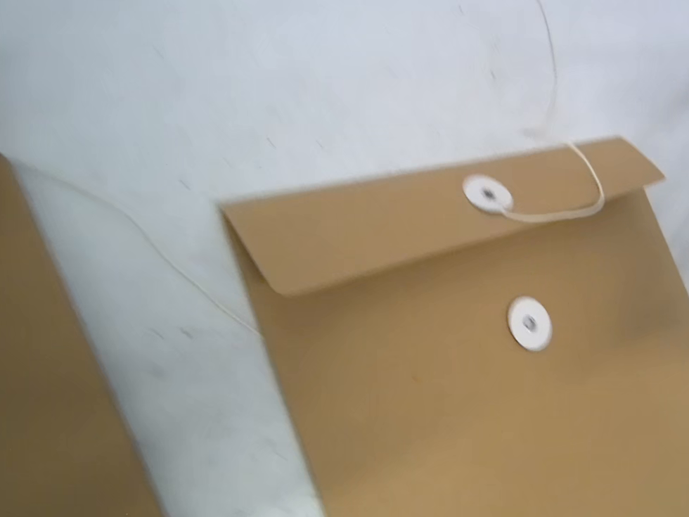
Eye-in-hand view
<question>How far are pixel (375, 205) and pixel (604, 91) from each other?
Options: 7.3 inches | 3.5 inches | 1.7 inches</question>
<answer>7.3 inches</answer>
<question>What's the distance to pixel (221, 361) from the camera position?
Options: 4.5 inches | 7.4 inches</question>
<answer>7.4 inches</answer>
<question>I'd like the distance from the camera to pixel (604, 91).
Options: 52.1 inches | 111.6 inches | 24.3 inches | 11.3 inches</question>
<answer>11.3 inches</answer>
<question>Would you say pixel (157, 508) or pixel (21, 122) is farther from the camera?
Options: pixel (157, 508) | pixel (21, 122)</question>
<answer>pixel (21, 122)</answer>
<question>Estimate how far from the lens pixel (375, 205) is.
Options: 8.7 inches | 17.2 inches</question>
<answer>8.7 inches</answer>
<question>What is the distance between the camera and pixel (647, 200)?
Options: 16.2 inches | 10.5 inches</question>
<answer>10.5 inches</answer>
